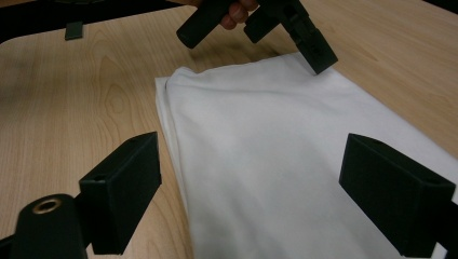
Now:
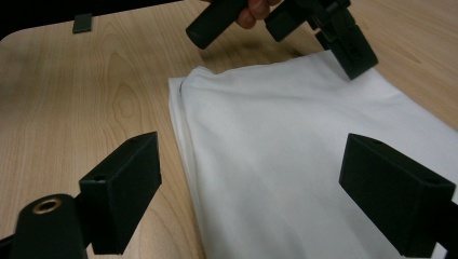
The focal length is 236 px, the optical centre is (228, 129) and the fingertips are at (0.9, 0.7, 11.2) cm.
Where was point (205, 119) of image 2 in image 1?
[188, 111]
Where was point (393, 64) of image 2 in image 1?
[354, 61]
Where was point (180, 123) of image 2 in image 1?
[166, 116]
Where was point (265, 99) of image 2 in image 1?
[240, 94]
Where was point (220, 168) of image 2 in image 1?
[201, 153]
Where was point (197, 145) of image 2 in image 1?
[180, 133]
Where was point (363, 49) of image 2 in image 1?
[324, 49]
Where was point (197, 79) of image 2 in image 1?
[180, 77]
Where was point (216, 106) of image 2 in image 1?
[197, 100]
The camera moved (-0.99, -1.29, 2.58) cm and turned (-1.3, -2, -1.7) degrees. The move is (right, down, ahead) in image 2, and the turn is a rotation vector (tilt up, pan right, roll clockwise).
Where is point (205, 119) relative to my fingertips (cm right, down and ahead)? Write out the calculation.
Match in image 1: (188, 111)
Lens distortion: small
Corrected for the turn = (188, 111) rotated by (1.3, 2, 1.7) degrees = (197, 105)
Parallax in y = 105 − 119 = -14 px
Pixels from centre = 105 − 129 = -24 px
Depth = (focal length × move down − pixels from centre × move ahead) / parallax = (236 × (-1.29) − (-24) × 2.58) / (-14) = (-304.44 − (-61.92)) / (-14) = -242.52 / (-14) = 17.3 cm
Right of the camera = (x − centre x) × depth / focal length = (205 − 228) × 17.3 / 236 = -1.7 cm
Down from the camera = (y − centre y) × depth / focal length = (119 − 129) × 17.3 / 236 = -0.7 cm
Offset = (right, down, depth) − fingertips = (-1.7, -0.7, 17.3) − (0.9, 0.7, 11.2) = (-2.6, -1.4, 6.1) cm
Between the fingers? no
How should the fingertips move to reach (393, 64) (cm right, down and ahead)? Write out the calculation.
Match in image 1: (354, 61)
Lens distortion: small
Corrected for the turn = (354, 61) rotated by (1.3, 2, 1.7) degrees = (368, 58)
Parallax in x = 368 − 393 = -25 px
Pixels from centre = 368 − 228 = 140 px
Depth = (focal length × move right − pixels from centre × move ahead) / parallax = (236 × (-0.99) − 140 × 2.58) / (-25) = (-233.64 − 361.2) / (-25) = -594.84 / (-25) = 23.8 cm
Right of the camera ≈ 16.9 cm
Down from the camera ≈ -6.7 cm
Offset = (right, down, depth) − fingertips = (16.9, -6.7, 23.8) − (0.9, 0.7, 11.2) = (16.0, -7.4, 12.6) cm
Between the fingers? no
